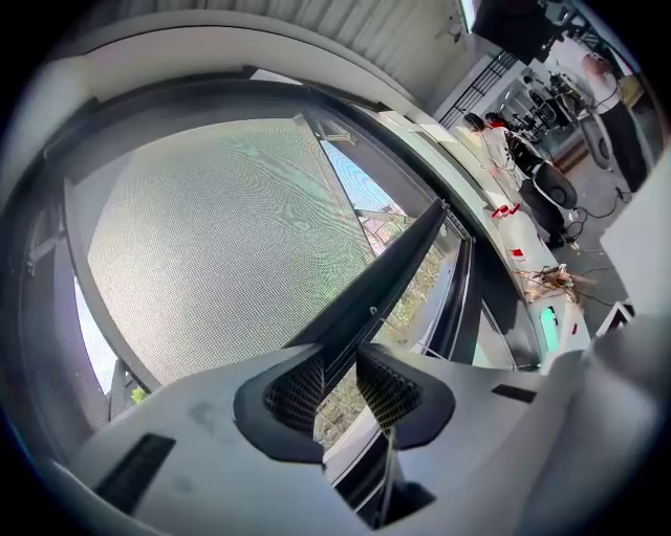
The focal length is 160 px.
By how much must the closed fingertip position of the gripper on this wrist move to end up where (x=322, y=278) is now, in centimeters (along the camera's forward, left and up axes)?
(39.9, 6.2, 1.3)

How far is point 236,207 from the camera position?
1.191ft

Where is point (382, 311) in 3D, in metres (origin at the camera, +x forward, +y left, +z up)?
(0.126, -0.035, -0.037)

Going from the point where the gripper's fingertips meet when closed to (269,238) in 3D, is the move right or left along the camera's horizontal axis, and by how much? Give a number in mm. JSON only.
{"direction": "left", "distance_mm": 200}

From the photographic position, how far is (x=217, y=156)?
32.8cm

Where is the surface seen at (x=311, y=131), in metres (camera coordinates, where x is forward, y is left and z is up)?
(0.482, 0.102, 0.506)

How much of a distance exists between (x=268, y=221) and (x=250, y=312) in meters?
0.252

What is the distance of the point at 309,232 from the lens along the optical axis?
0.499 meters

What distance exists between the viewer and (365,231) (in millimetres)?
603

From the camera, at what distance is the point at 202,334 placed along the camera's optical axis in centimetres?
28.1

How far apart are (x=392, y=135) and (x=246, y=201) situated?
18.27 inches

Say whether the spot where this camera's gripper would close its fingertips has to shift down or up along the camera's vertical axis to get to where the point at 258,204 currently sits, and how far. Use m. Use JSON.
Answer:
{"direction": "up", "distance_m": 0.228}

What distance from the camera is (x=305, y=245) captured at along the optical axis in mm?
484

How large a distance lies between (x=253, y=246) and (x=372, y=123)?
512mm

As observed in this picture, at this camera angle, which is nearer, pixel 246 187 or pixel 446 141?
pixel 246 187

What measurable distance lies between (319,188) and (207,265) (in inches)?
17.07

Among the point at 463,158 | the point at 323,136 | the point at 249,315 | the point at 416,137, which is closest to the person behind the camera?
the point at 249,315

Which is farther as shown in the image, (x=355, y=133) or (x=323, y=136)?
(x=323, y=136)

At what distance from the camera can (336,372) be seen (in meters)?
0.102

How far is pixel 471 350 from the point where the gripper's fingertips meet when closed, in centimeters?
22.5

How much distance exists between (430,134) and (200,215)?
3.200m

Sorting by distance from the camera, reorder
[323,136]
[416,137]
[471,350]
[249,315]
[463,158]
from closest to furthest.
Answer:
[471,350] < [249,315] < [323,136] < [416,137] < [463,158]

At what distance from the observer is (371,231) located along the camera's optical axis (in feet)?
1.962

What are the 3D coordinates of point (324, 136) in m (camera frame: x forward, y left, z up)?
(0.495, 0.055, 0.487)

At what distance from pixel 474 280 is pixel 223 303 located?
548 millimetres

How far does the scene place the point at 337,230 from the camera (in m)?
0.573

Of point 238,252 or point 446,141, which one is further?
point 446,141
